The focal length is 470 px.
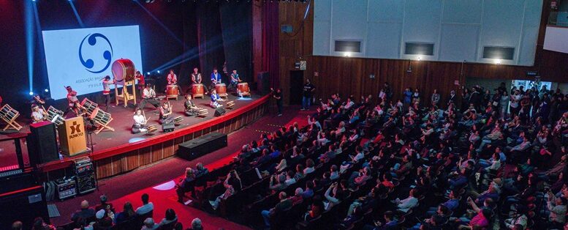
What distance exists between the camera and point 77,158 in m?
10.8

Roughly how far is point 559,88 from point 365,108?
717 cm

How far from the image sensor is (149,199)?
413 inches

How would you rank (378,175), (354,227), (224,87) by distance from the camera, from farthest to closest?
1. (224,87)
2. (378,175)
3. (354,227)

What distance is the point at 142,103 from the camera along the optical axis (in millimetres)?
15078

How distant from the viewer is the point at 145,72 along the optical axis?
59.1 feet

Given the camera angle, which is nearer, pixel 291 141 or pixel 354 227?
pixel 354 227

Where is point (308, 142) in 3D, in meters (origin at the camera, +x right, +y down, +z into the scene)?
(0.68, 0.75, 12.74)

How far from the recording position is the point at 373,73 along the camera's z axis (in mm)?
19641

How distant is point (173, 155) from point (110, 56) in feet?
16.9

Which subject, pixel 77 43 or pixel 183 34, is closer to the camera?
pixel 77 43

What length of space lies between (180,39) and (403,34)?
9.12 metres

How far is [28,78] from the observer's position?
13898mm

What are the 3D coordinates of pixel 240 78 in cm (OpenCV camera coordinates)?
(-185, -155, 2003)

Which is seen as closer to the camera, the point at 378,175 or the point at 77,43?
the point at 378,175

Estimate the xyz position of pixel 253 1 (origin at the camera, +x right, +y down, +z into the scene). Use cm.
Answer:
(-123, -454, 1873)

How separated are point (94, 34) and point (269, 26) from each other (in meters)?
6.78

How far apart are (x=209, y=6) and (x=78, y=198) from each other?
1036cm

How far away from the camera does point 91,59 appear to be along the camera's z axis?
15484 mm

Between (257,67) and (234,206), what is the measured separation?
1112cm

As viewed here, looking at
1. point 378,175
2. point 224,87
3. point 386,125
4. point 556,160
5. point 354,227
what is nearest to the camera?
point 354,227

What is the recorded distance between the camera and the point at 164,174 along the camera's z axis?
12039 millimetres

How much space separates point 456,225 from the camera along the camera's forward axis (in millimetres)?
7637
